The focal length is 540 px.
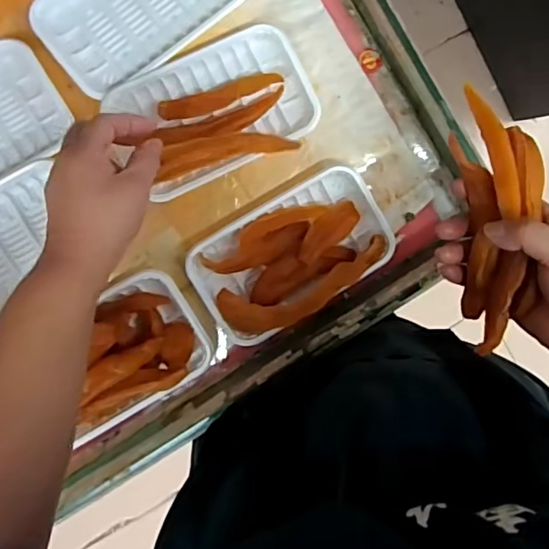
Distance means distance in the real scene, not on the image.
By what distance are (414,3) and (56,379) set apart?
1.125 meters

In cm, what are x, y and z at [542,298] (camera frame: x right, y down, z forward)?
(17.2, 1.4, 33.7)

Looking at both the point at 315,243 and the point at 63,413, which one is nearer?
the point at 63,413

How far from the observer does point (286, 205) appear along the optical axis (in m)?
0.505

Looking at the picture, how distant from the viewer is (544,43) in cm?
94.7

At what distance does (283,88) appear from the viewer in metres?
0.485

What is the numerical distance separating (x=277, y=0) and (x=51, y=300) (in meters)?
0.321

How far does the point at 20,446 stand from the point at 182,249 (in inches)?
9.04

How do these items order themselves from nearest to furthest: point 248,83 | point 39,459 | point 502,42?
point 39,459
point 248,83
point 502,42

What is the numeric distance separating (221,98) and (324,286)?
197mm

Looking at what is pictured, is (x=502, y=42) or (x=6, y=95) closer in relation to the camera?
(x=6, y=95)

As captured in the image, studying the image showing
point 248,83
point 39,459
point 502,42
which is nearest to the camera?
point 39,459

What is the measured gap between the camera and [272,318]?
0.517 metres

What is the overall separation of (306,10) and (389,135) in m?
0.143

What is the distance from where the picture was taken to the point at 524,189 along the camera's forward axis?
13.20 inches

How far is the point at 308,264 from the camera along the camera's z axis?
510mm

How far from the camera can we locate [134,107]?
493 mm

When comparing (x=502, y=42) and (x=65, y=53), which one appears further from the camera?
(x=502, y=42)

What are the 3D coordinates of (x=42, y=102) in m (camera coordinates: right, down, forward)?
(-0.211, -0.161, 0.507)

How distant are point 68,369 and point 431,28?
1107 mm

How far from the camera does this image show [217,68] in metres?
0.485

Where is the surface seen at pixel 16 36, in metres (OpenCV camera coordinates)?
(-0.236, -0.222, 0.498)

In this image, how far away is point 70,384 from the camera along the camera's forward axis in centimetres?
36.6
